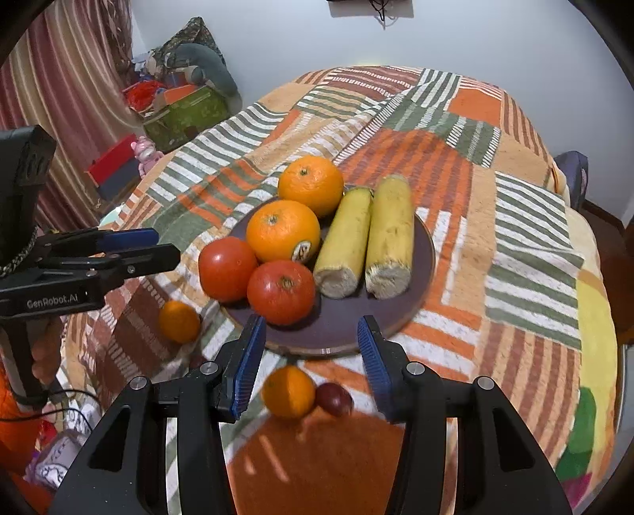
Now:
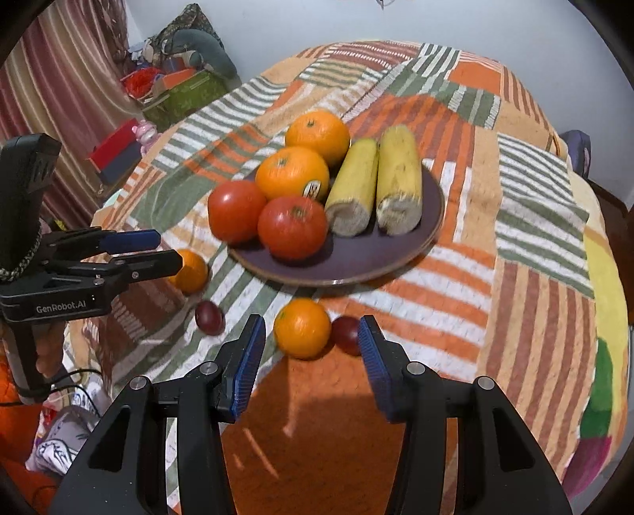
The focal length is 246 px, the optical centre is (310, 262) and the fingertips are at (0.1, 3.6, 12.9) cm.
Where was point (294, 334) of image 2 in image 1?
[279, 400]
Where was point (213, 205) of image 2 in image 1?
[204, 265]
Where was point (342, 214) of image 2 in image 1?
[330, 279]
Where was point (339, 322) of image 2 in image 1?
[323, 389]
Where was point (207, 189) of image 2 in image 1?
[200, 229]
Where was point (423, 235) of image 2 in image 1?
[411, 297]
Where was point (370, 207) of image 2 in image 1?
[359, 272]
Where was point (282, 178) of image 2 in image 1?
[272, 238]
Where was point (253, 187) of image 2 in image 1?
[243, 247]
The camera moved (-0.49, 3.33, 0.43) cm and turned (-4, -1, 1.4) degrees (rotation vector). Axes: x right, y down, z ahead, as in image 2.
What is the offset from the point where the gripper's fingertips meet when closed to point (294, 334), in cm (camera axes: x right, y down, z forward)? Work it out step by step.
Match in image 1: (279, 400)
Lens distortion: too large to triangulate
Estimated depth ≈ 12.4 cm
Right of the camera ≈ -0.8 cm
Down from the camera ≈ 3.8 cm
From the fingertips = (right, down, depth) − fingertips = (-0.8, 3.8, 12.4) − (0.1, 3.6, 12.9) = (-0.9, 0.2, -0.5) cm
Between the fingers? yes
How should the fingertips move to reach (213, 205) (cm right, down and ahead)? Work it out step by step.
Match in image 1: (204, 265)
Lens distortion: too large to triangulate
Estimated depth ≈ 16.4 cm
Right of the camera ≈ -7.0 cm
Down from the camera ≈ -4.2 cm
From the fingertips = (right, down, depth) − fingertips = (-7.0, -4.2, 16.4) − (0.1, 3.6, 12.9) = (-7.1, -7.8, 3.5) cm
Between the fingers? no
